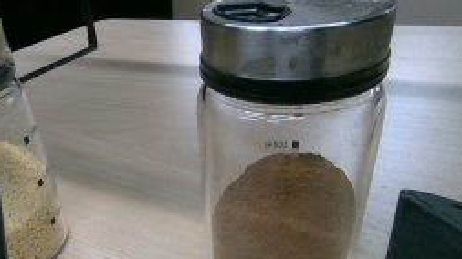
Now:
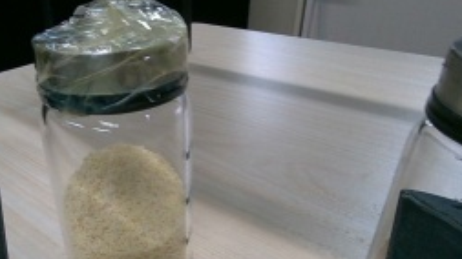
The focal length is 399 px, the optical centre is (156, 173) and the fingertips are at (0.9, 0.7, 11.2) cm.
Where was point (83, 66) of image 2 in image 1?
out of view
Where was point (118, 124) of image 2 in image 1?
out of view
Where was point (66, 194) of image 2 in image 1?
out of view
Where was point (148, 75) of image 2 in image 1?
out of view
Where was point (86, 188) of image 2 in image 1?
out of view
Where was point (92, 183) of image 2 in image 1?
out of view
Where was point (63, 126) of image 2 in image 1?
out of view
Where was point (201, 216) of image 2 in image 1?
[84, 198]
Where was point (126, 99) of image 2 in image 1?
out of view
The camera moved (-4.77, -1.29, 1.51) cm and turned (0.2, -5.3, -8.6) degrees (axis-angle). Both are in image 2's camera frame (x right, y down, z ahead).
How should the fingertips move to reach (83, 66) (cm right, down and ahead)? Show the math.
Same point in image 1: out of view, so can't triangulate
Estimated depth ≈ 12.2 cm
Right of the camera = (x - centre x) · depth / focal length = (83 - 156) · 12.2 / 399 = -2.2 cm
Down from the camera = (y - centre y) · depth / focal length = (66 - 173) · 12.2 / 399 = -3.3 cm
From the fingertips = (right, down, depth) - fingertips = (-2.2, -3.3, 12.2) - (0.9, 0.7, 11.2) = (-3.1, -4.0, 1.0) cm
Between the fingers? no
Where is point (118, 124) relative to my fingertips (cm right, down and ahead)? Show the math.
Same point in image 1: out of view, so can't triangulate
Estimated depth ≈ 13.2 cm
Right of the camera = (x - centre x) · depth / focal length = (118 - 156) · 13.2 / 399 = -1.3 cm
Down from the camera = (y - centre y) · depth / focal length = (124 - 173) · 13.2 / 399 = -1.6 cm
From the fingertips = (right, down, depth) - fingertips = (-1.3, -1.6, 13.2) - (0.9, 0.7, 11.2) = (-2.2, -2.3, 2.0) cm
Between the fingers? no
